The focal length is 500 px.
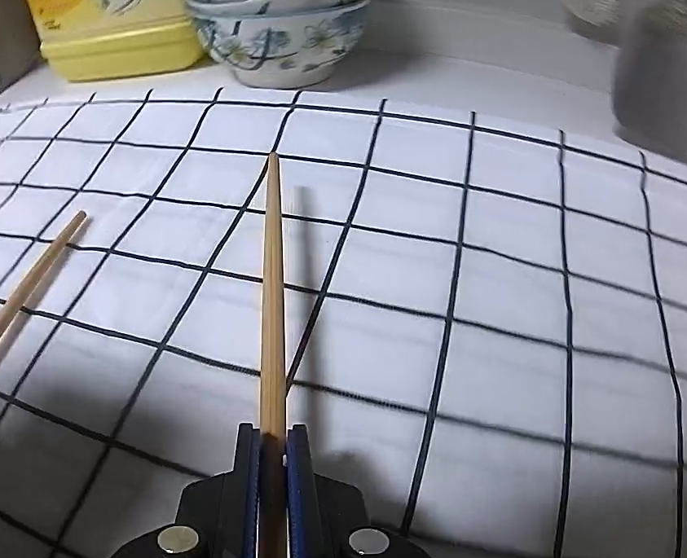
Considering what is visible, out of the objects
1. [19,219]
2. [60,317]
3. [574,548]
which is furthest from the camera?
[19,219]

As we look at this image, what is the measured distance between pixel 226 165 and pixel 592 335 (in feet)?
0.592

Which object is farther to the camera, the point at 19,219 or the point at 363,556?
the point at 19,219

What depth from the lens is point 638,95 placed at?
0.253 m

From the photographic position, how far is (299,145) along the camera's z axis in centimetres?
24.2

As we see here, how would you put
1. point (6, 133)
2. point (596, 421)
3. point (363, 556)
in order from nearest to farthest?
point (363, 556) → point (596, 421) → point (6, 133)

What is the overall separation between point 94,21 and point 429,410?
0.331m

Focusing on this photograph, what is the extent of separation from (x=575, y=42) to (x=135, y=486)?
0.381m

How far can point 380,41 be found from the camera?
348 millimetres

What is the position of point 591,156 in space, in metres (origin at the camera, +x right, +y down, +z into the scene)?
(0.127, -0.063, 0.228)

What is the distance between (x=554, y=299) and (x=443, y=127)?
0.105 meters

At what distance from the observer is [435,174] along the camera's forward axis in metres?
0.229

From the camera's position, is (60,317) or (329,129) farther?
(329,129)

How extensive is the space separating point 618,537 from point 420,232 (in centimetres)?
13.8

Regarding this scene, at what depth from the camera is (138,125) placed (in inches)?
10.29

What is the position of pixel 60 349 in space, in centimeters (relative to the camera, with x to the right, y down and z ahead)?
(-10.4, 2.5, 16.3)

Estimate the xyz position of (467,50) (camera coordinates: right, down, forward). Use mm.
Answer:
(96, -170, 340)

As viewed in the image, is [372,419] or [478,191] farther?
[478,191]

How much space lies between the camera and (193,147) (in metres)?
0.247

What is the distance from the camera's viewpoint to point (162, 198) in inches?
8.80

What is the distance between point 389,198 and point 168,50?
0.694 feet

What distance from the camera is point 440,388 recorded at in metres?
0.158

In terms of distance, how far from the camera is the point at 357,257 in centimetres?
19.7
